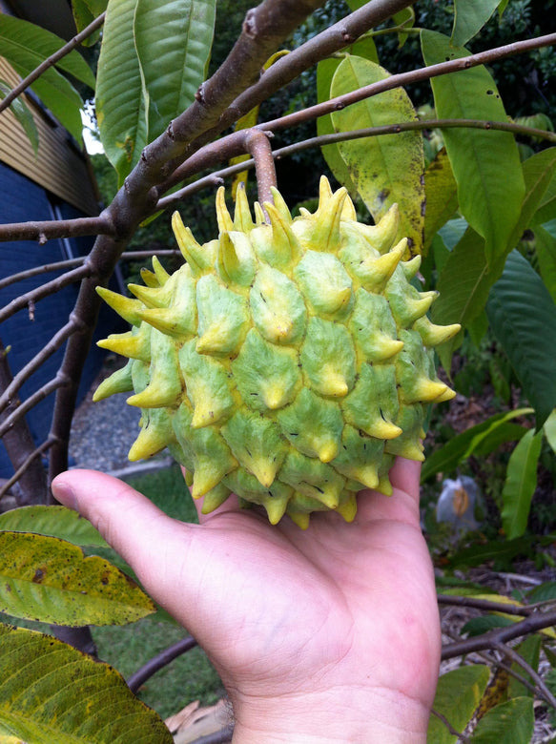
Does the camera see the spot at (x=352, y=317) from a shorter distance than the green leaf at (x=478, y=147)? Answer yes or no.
yes

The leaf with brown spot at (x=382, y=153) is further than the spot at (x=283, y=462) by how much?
Around 3.3 inches, I think.

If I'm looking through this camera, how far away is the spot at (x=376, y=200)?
That's 16.5 inches.

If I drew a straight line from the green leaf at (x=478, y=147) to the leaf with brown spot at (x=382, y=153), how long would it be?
Best guess: 1.8 inches.

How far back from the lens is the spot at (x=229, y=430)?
13.1 inches.

